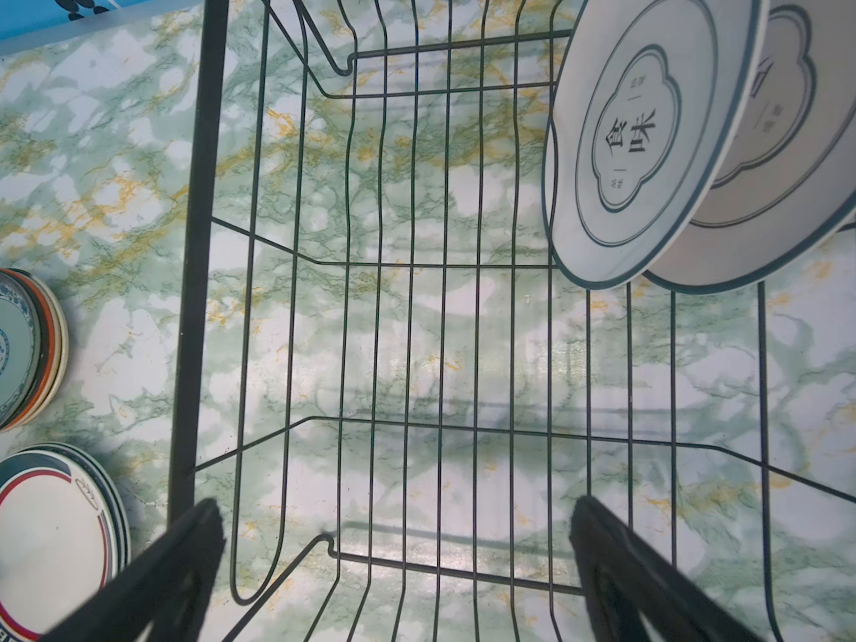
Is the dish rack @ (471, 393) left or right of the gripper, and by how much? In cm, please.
Right: 6.6 cm.
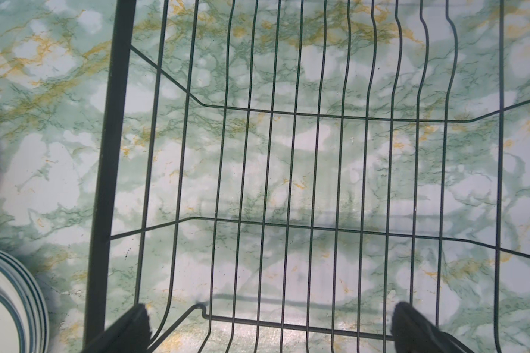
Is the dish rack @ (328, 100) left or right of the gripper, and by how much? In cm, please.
Right: 7.3 cm.
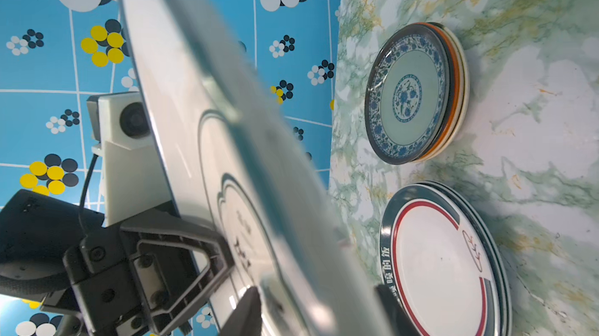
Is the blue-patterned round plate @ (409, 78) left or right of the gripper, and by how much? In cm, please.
Right: 11.2 cm.
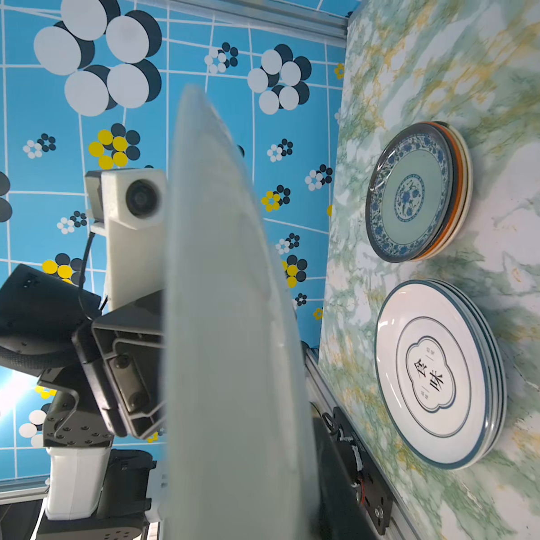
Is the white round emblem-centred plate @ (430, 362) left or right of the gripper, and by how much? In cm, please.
Right: 17.2 cm.
